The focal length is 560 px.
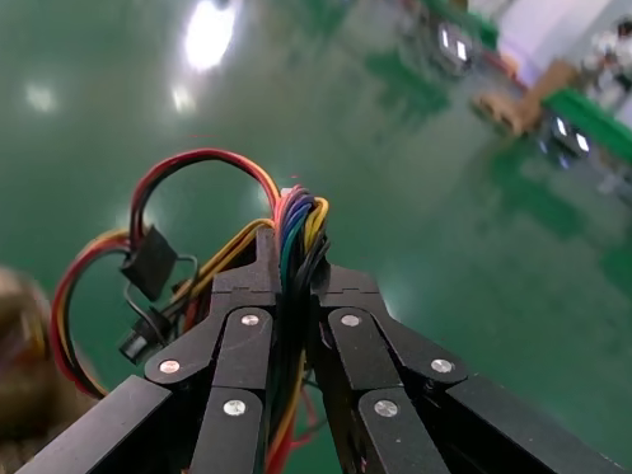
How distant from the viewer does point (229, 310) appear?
0.390 feet

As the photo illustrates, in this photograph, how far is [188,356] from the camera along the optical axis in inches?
4.01

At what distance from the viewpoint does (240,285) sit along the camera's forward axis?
0.428ft

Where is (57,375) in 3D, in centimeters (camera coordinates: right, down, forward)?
(-25.8, 13.9, 52.6)

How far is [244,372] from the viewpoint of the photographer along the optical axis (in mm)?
97

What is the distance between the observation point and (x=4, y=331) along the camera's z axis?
1.822 feet

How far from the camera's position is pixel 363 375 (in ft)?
0.322

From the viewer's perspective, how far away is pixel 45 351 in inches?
20.42

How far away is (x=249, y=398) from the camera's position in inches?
3.55

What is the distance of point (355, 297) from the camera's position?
12.6 cm
